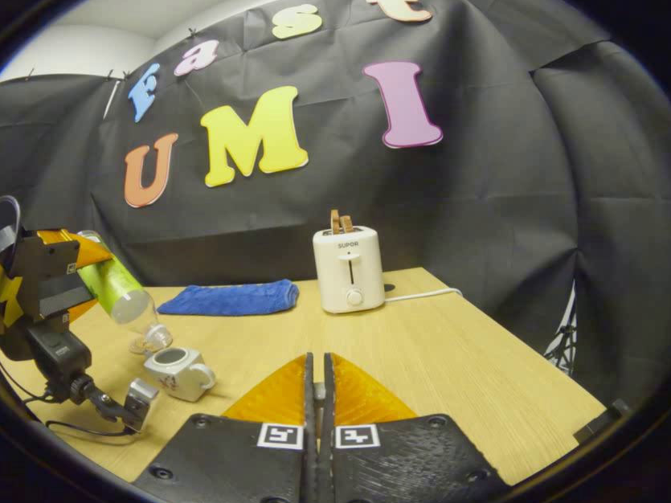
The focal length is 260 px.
**I'd like to know the width of the white toaster.
[A] 2 inches [B] 5 inches [C] 10 inches**
B

